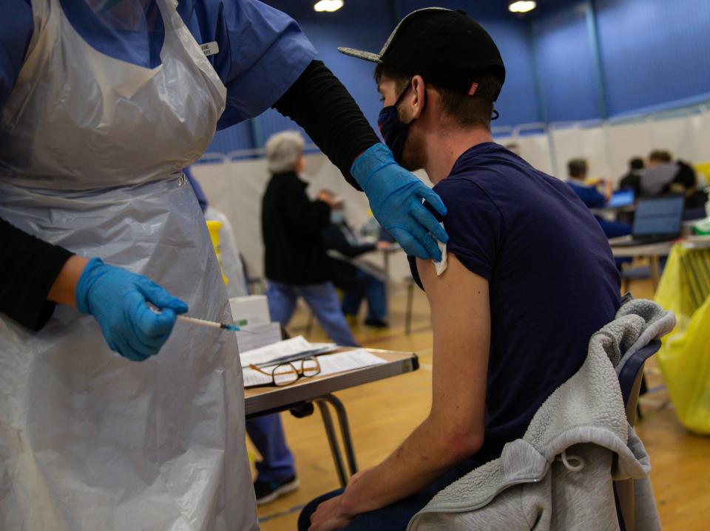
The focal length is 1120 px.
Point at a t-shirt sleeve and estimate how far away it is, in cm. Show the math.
Location: (472, 225)
Edges: (456, 179), (489, 279)
Apparent size = √((489 − 456)² + (279 − 179)²) = 105 px
Actual size ≈ 15.7 cm
Distance = focal length × actual size ÷ apparent size = 1120 × 15.7 ÷ 105 = 167.5 cm
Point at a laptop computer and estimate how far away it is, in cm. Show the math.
Location: (655, 221)
Edges: (614, 246), (684, 201)
Apparent size = √((684 − 614)² + (246 − 201)²) = 83 px
Actual size ≈ 32.2 cm
Distance = focal length × actual size ÷ apparent size = 1120 × 32.2 ÷ 83 = 434.5 cm
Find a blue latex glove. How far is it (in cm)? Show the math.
Location: (400, 202)
Edges: (364, 152), (440, 258)
Apparent size = √((440 − 364)² + (258 − 152)²) = 130 px
Actual size ≈ 19.8 cm
Distance = focal length × actual size ÷ apparent size = 1120 × 19.8 ÷ 130 = 170.6 cm
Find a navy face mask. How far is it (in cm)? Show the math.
Location: (394, 128)
Edges: (397, 163), (410, 80)
Apparent size = √((410 − 397)² + (163 − 80)²) = 84 px
Actual size ≈ 14.5 cm
Distance = focal length × actual size ÷ apparent size = 1120 × 14.5 ÷ 84 = 193.3 cm
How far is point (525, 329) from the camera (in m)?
1.659
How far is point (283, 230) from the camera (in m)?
5.093
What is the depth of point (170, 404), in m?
1.602
